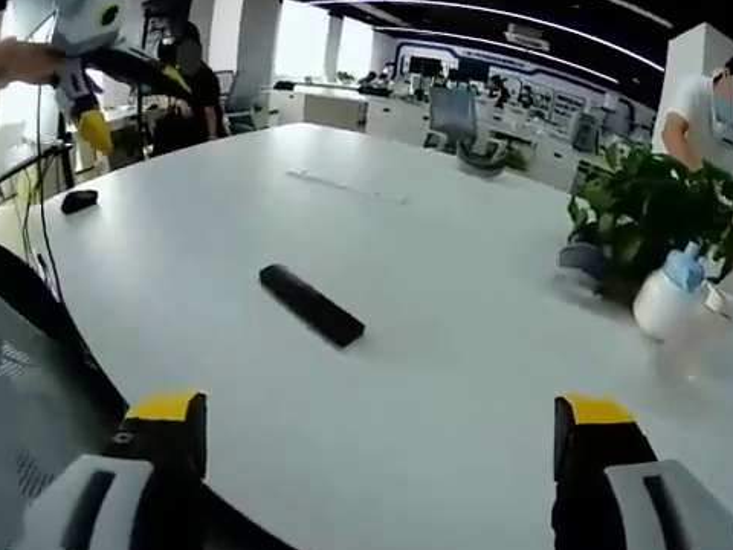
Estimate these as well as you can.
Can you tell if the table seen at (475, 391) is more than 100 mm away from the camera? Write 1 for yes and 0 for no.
1
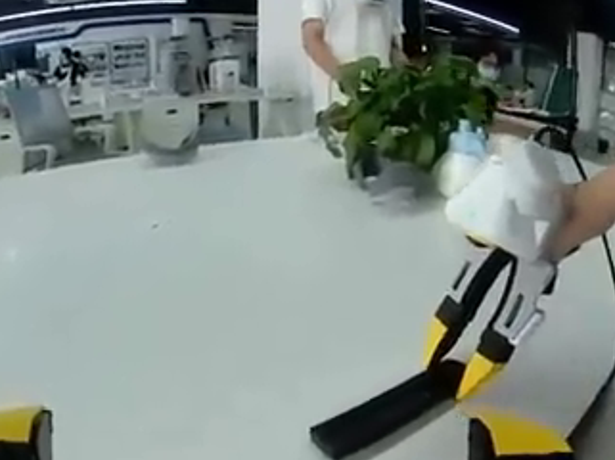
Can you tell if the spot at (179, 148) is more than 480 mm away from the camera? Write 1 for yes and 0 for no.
1
